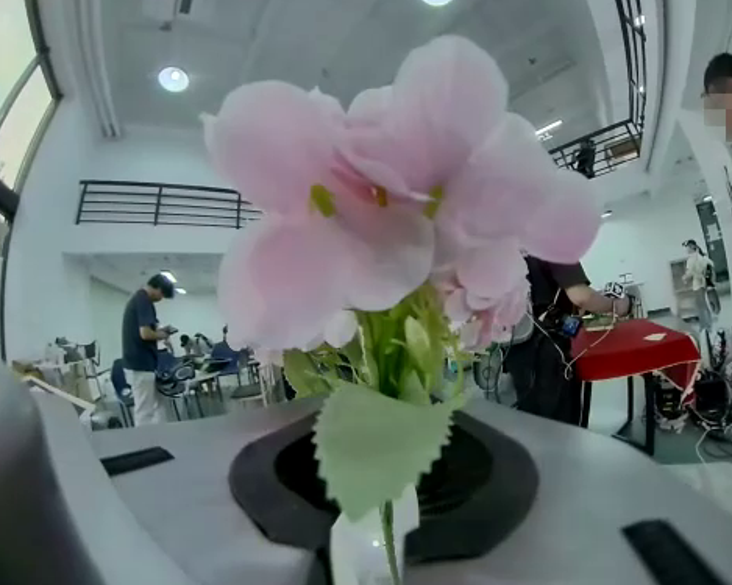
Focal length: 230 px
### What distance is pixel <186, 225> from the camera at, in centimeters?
339

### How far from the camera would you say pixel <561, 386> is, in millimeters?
816

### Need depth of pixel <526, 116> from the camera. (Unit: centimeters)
441

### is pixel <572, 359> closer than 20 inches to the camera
no

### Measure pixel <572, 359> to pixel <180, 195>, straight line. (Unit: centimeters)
537

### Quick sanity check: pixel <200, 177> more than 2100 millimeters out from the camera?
yes

